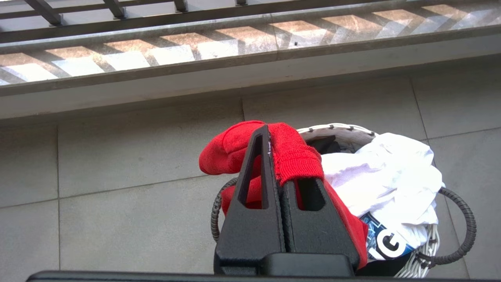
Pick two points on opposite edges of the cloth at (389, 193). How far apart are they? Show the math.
Actual size ≈ 20.7 cm
Endpoints: (370, 143), (411, 250)
Apparent size = √((411 - 370)² + (250 - 143)²) = 115 px
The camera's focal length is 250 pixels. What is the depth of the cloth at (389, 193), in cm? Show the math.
Distance from the camera = focal length · actual size / apparent size = 250 · 20.7 / 115 = 45.0 cm
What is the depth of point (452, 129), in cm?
87.6
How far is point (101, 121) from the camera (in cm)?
79.4
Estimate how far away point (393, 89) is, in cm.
89.4
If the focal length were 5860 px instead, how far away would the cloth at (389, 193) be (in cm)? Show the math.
Distance from the camera = focal length · actual size / apparent size = 5860 · 20.7 / 115 = 1054.8 cm
